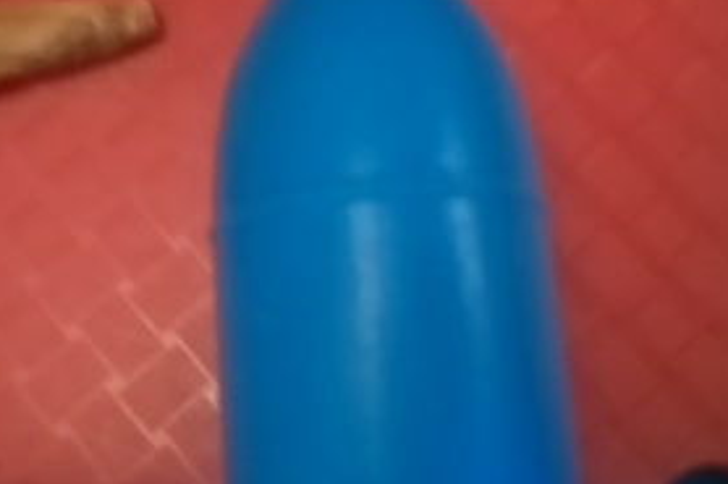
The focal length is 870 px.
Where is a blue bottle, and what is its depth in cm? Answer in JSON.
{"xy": [396, 367], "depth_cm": 8.0}
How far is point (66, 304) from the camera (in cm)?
10.9
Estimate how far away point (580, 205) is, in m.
0.111
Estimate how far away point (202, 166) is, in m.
0.111
